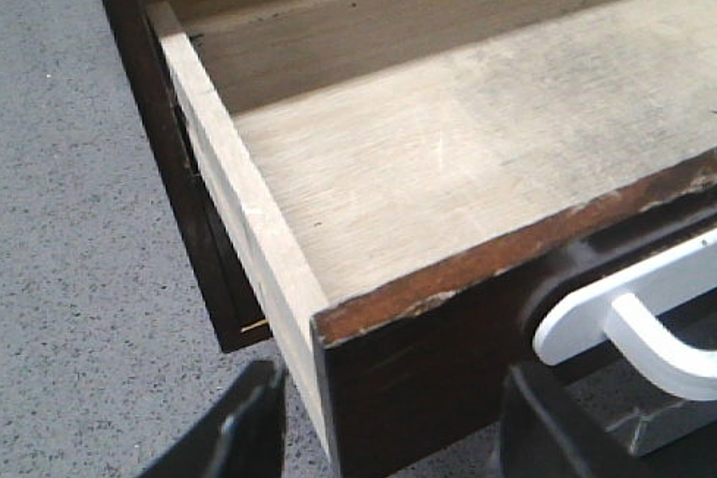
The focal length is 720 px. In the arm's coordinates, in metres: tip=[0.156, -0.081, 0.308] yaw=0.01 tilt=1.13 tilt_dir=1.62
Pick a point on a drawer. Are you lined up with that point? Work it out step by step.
Drawer: pixel (430, 103)
Going straight down, the gripper lands: below the picture
Offset right in the picture: about 0.011 m
Offset up in the picture: about 0.203 m
Picture right, in the arm's axes = (cos(yaw), sin(yaw)) = (cos(0.01), sin(0.01)) = (1.000, 0.010)
Picture up, in the arm's axes = (-sin(yaw), cos(yaw)) = (-0.010, 1.000)
Move = offset right * picture right + offset up * picture up = 0.011 * (1.000, 0.010) + 0.203 * (-0.010, 1.000) = (0.009, 0.203) m
Goal = tip + move = (0.156, -0.081) + (0.009, 0.203) = (0.165, 0.122) m
Length of the move = sqrt(0.009^2 + 0.203^2) = 0.203 m
Lined up (within 0.02 m)? 0.203 >= 0.02, so no
